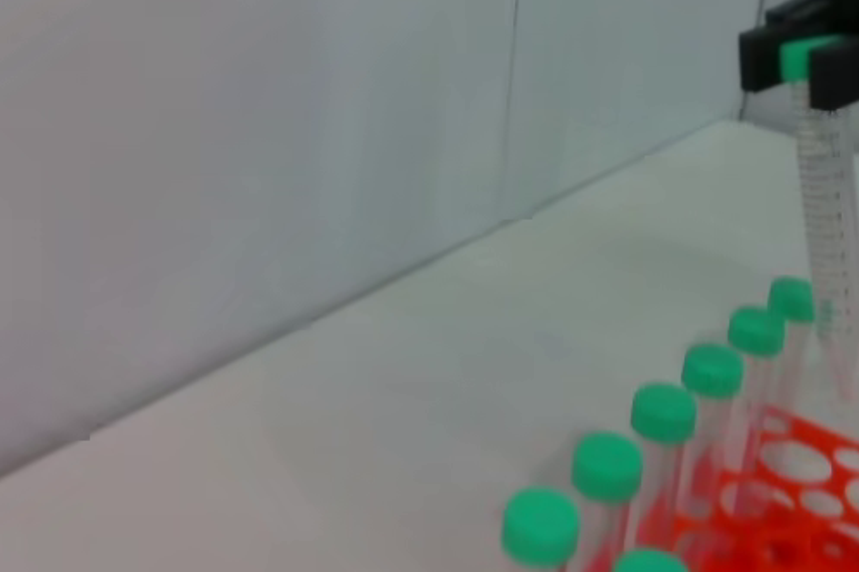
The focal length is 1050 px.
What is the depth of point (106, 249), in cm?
46.5
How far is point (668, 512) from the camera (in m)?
0.353
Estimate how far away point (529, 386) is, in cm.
55.0
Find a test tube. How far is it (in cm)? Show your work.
Pixel: (541, 515)
Endpoints: (503, 546), (576, 546)
Size in the image = 576 - 503 = 73 px
Physical size ~ 1.9 cm
Distance = focal length * physical size / size in the image = 1050 * 1.9 / 73 = 27.3 cm
